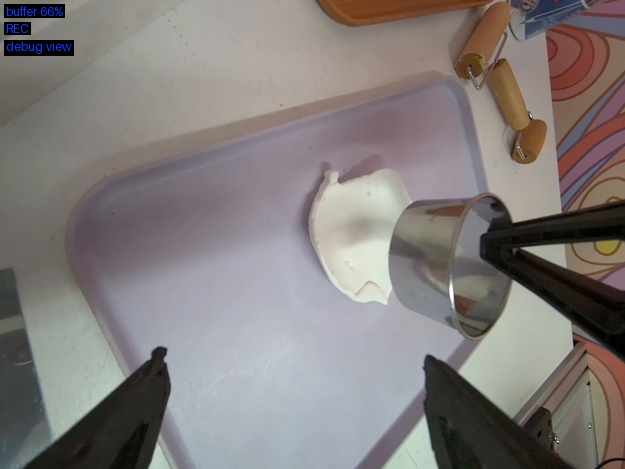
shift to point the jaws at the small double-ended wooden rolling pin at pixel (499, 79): 25 cm to the right, 8 cm up
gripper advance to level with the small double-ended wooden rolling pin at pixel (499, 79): 31 cm
